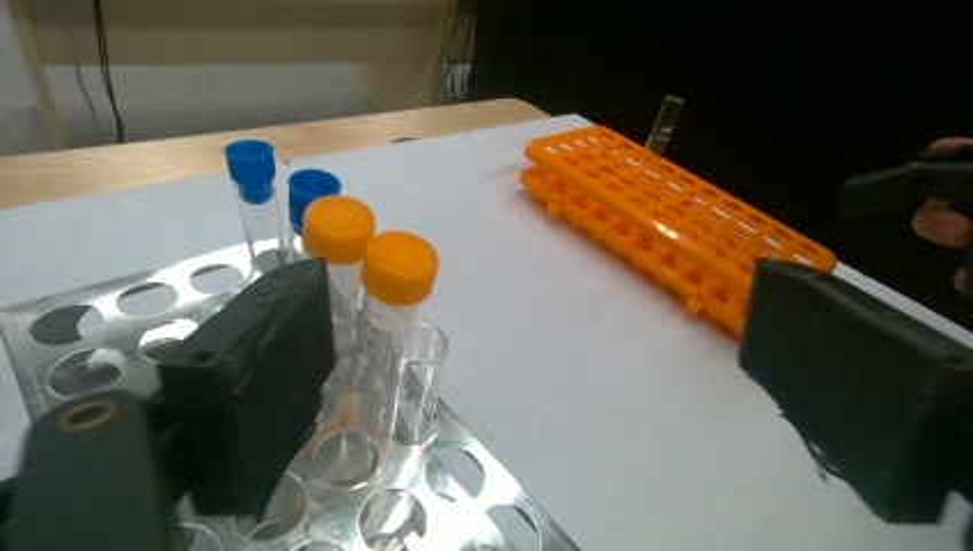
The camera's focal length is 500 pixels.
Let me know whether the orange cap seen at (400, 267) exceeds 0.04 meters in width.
no
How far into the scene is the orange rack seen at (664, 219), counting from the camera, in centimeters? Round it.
38 centimeters
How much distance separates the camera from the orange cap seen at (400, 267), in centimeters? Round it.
13 centimeters
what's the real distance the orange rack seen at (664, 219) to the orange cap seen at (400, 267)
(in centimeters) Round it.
29 centimeters
